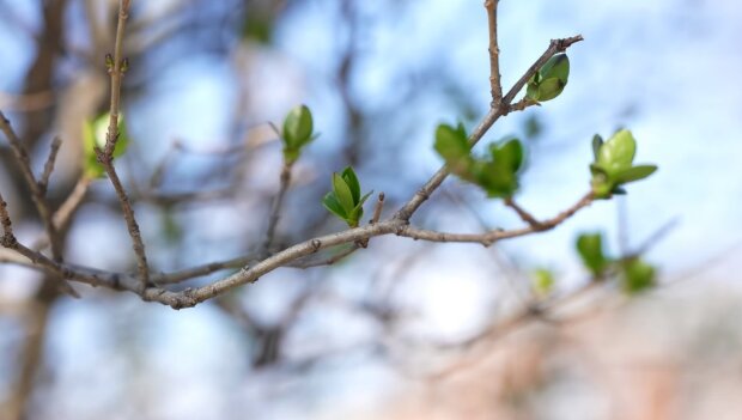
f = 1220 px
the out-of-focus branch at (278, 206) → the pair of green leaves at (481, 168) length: 14.3 centimetres
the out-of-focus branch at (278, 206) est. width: 0.3 centimetres
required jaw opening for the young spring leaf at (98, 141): 1.9 centimetres
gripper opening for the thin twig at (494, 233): 0.3 centimetres
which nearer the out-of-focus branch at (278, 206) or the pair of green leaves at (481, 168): The pair of green leaves
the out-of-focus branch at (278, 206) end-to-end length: 3.8 centimetres
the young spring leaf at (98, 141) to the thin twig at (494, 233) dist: 20.6 centimetres
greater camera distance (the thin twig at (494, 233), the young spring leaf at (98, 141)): The young spring leaf
